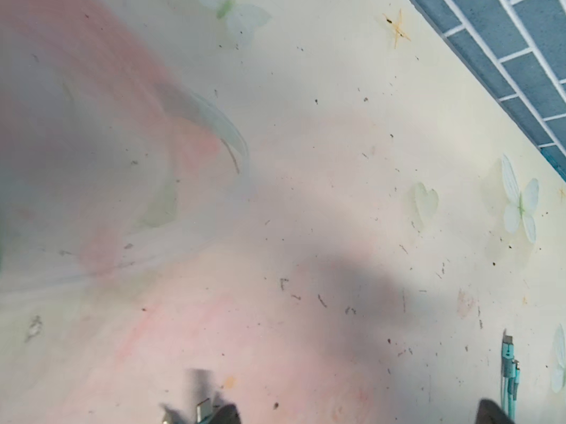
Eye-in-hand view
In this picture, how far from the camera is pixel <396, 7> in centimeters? 28.5 centimetres
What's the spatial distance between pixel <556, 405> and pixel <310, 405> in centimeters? 40.6 centimetres
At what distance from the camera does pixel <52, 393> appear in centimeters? 16.0 centimetres
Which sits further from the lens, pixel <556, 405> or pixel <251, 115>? Pixel <556, 405>
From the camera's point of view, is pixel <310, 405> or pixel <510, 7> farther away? Pixel <510, 7>
